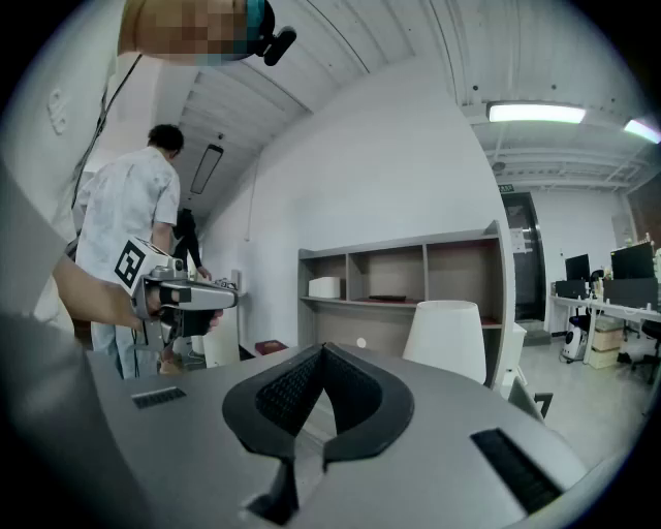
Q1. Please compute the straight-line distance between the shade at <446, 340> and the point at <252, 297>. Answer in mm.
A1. Just about 1561 millimeters.

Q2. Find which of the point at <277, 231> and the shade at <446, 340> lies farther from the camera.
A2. The point at <277, 231> is further away.

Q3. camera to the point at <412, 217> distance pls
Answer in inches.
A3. The point at <412, 217> sits about 25.1 inches away.

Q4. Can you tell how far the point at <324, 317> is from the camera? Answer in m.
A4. Depth: 0.887 meters.

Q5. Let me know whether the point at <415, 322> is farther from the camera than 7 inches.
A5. yes

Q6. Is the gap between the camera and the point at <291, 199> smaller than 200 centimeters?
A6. yes

